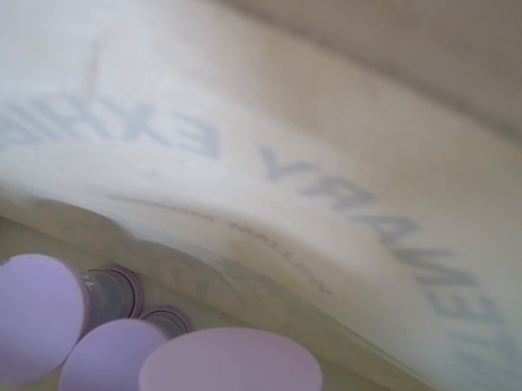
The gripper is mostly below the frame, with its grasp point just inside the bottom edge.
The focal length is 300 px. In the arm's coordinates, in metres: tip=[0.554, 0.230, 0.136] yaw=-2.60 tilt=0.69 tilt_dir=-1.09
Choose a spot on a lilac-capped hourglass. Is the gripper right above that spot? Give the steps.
Lilac-capped hourglass: pixel (229, 376)
Going straight down, the gripper lands at: (232, 386)
Error right in the picture ≈ -0.002 m
Error up in the picture ≈ 0.010 m
Picture right, in the arm's axes = (cos(yaw), sin(yaw)) = (cos(-2.60), sin(-2.60)) = (-0.857, -0.516)
Picture up, in the arm's axes = (-sin(yaw), cos(yaw)) = (0.516, -0.857)
Move = error right × picture right + error up × picture up = -0.002 × (-0.857, -0.516) + 0.010 × (0.516, -0.857) = (0.007, -0.008) m
New position = tip + move = (0.554, 0.230) + (0.007, -0.008) = (0.561, 0.222) m
Length of the move = √(0.007² + (-0.008)²) = 0.011 m
Lined up (within 0.02 m)? 0.011 < 0.02, so yes
